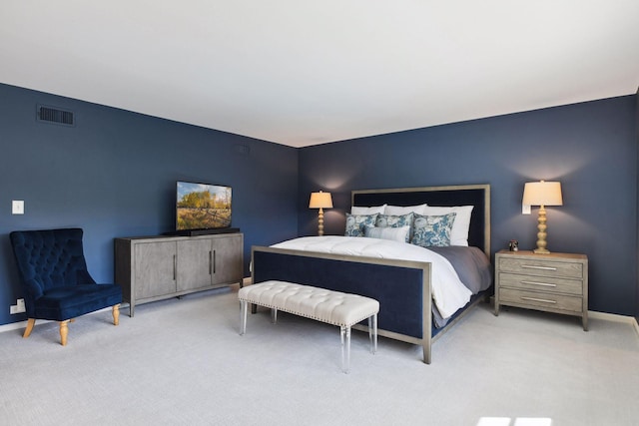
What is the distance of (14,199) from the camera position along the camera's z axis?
334 cm

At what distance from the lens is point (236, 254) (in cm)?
480

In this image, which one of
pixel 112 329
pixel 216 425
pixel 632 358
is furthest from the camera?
pixel 112 329

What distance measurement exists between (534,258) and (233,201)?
3.95 m

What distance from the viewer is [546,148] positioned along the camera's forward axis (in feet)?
13.0

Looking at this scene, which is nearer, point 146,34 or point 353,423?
point 353,423

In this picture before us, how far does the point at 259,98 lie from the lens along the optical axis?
3641 mm

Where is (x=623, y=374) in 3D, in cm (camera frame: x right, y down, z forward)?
(208, 111, 239)

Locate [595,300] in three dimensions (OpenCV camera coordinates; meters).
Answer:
(2.92, 0.93, 3.69)

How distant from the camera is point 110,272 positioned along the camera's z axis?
4.02 m

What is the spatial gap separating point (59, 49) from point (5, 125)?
1.34 meters

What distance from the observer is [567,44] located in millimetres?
2443

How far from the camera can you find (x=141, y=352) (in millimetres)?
2768

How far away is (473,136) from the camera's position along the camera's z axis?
4465 millimetres

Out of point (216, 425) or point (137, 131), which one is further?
point (137, 131)

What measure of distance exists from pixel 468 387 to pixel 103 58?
352 cm

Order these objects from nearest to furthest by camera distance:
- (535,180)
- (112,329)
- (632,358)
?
1. (632,358)
2. (112,329)
3. (535,180)

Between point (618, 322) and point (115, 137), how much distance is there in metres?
5.77

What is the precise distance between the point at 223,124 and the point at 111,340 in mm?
2937

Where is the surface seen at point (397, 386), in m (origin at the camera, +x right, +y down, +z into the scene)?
(0.50, 1.12, 2.24)

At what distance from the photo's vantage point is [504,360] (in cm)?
262

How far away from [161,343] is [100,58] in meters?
2.35

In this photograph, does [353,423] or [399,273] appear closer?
[353,423]
